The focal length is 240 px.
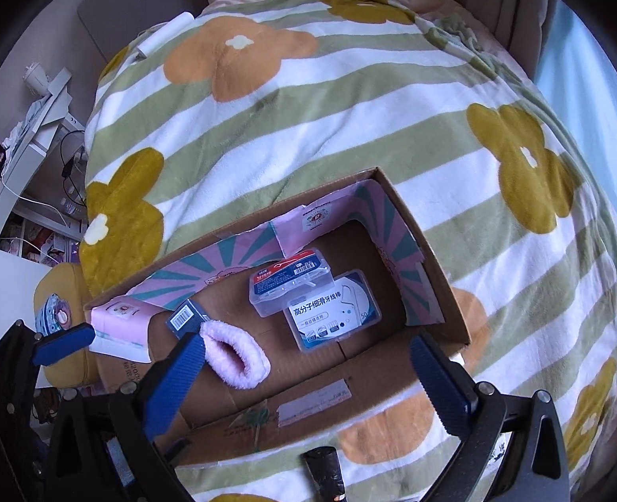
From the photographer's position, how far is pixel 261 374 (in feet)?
0.656

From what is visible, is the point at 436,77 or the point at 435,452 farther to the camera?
the point at 436,77

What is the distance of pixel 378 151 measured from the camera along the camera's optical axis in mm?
291

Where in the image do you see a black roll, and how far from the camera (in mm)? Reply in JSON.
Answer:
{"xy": [325, 472], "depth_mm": 195}

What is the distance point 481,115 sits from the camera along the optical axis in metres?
0.283

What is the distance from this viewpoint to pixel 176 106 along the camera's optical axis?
1.000 ft

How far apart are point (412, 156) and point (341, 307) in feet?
0.708

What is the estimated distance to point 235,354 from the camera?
21.2cm

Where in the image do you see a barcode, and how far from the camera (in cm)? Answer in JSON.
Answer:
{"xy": [187, 315], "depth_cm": 22.1}

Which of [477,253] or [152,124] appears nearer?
[477,253]

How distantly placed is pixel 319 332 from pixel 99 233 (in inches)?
13.94

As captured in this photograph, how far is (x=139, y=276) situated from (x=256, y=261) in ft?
0.394

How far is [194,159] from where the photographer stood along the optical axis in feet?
1.027

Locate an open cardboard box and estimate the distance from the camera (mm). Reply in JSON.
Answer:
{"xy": [385, 387], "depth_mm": 156}

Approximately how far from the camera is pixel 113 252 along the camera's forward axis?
0.269 metres

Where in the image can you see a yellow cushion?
[59,281]

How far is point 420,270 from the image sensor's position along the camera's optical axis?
0.610ft

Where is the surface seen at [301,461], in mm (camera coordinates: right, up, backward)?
(-8, -255, -213)

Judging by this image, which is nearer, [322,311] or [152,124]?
[322,311]

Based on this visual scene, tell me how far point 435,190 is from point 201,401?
0.384 m

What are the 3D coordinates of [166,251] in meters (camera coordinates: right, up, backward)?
(-0.181, 0.002, -0.273)
